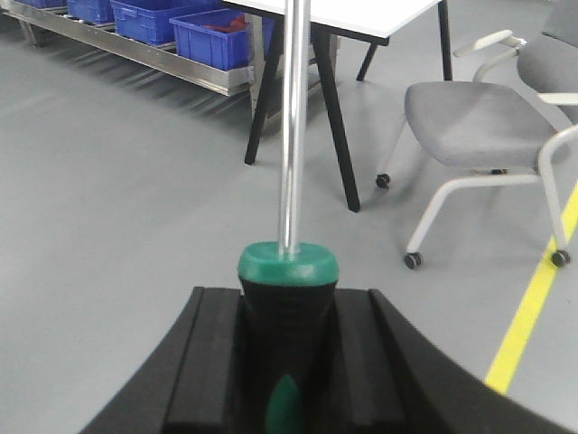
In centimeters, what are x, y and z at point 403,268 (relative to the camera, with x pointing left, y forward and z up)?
(-39.4, 152.1, -22.8)

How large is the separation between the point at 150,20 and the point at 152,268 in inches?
48.32

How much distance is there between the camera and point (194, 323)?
10.3cm

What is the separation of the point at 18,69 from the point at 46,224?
1.581m

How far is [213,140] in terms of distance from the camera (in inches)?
84.52

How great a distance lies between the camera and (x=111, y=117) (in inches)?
90.95

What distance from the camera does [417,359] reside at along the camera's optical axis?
86 mm

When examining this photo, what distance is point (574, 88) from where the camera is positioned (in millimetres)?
1292

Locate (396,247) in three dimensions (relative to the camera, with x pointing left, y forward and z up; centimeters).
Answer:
(-38.7, 159.5, -16.4)

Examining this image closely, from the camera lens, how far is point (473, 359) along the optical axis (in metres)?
1.267

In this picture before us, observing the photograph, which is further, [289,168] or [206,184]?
[206,184]

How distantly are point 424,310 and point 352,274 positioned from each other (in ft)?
0.829

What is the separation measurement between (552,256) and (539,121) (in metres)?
0.476

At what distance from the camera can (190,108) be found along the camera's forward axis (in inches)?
94.00

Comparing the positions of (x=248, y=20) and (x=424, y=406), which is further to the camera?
(x=248, y=20)

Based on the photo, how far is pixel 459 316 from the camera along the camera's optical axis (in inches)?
54.22

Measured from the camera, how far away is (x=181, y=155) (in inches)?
80.94

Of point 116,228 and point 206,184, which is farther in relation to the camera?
point 206,184

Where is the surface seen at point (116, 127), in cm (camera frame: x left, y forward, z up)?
(85.6, 224.7, 37.1)

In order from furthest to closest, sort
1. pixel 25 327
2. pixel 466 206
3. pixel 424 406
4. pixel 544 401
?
1. pixel 466 206
2. pixel 25 327
3. pixel 544 401
4. pixel 424 406

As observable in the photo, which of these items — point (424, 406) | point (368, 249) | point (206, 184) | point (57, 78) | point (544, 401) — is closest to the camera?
point (424, 406)

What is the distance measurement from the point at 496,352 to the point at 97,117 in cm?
206.2

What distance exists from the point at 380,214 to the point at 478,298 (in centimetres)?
46.6
